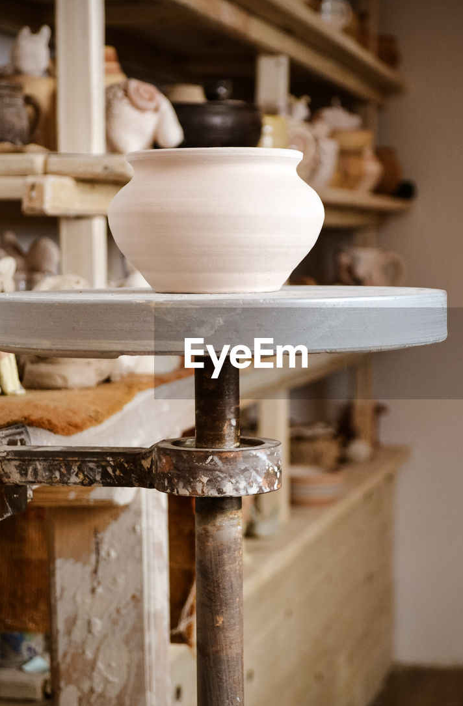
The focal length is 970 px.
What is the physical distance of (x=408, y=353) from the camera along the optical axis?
336cm

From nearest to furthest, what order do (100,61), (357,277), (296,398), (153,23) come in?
(100,61) < (153,23) < (357,277) < (296,398)

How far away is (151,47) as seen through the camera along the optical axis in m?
2.45

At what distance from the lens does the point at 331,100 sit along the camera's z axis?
3.17 m

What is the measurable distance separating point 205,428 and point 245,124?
3.07 ft

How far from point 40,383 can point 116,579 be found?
0.28 m

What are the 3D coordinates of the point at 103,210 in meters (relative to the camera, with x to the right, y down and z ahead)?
(-0.18, -0.21, 1.40)

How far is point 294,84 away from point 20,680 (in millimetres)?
2104

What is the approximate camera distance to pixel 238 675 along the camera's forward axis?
801mm

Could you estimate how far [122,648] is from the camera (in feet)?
4.19

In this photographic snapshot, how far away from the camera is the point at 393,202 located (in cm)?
310

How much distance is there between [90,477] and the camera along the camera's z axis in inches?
33.2

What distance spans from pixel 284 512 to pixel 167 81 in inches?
48.8

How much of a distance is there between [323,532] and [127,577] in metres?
1.33

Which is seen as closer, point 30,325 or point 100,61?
point 30,325

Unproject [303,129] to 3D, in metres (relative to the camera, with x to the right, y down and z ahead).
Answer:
(0.18, -0.55, 2.38)

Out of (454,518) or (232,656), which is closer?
(232,656)

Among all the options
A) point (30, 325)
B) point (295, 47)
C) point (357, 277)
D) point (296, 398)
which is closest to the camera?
point (30, 325)

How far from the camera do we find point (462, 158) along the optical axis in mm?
3305

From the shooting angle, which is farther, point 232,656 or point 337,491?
point 337,491

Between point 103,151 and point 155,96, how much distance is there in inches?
5.7

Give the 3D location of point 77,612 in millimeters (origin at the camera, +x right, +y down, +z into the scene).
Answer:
(-203, 341, 1272)

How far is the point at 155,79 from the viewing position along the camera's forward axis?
269 centimetres
